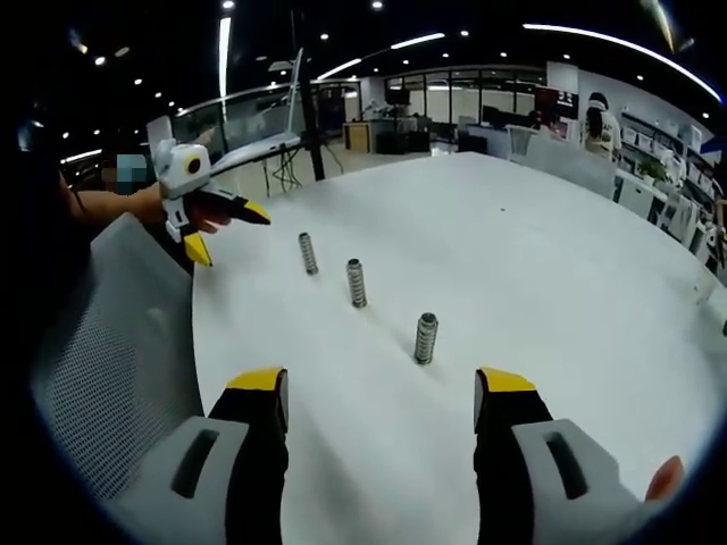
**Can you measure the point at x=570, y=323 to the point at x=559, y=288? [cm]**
6.3 centimetres.

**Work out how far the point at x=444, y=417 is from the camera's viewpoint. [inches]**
6.2 inches.

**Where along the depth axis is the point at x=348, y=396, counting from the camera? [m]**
0.180 metres.

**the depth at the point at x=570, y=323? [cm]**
20.6 centimetres.

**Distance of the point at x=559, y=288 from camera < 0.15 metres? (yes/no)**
No.

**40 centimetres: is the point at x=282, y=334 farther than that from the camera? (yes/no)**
No.

